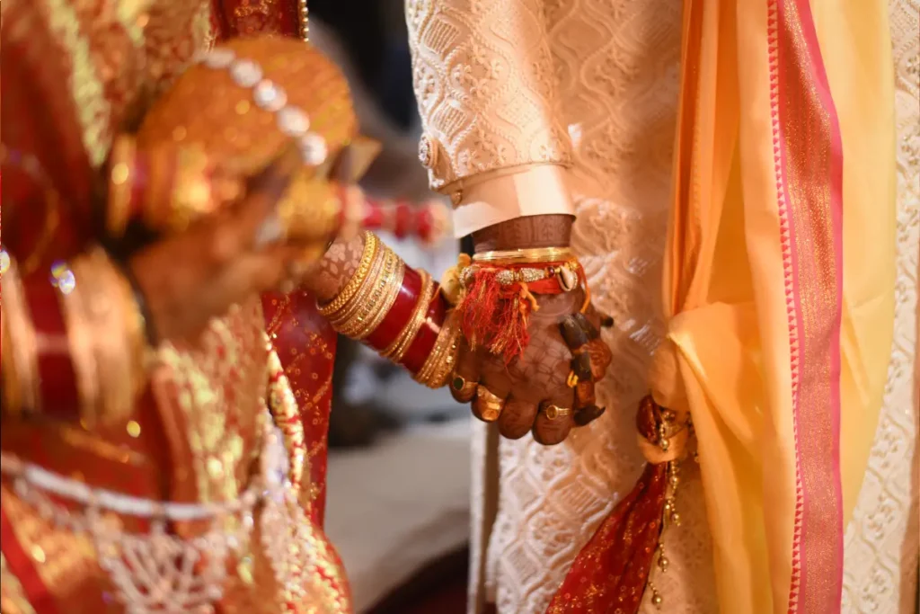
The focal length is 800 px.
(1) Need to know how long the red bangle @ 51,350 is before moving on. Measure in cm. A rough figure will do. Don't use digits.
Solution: Six centimetres.
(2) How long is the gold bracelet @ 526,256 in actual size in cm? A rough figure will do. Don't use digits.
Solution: Eight centimetres.
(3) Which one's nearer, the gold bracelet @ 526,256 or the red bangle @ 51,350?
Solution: The red bangle.
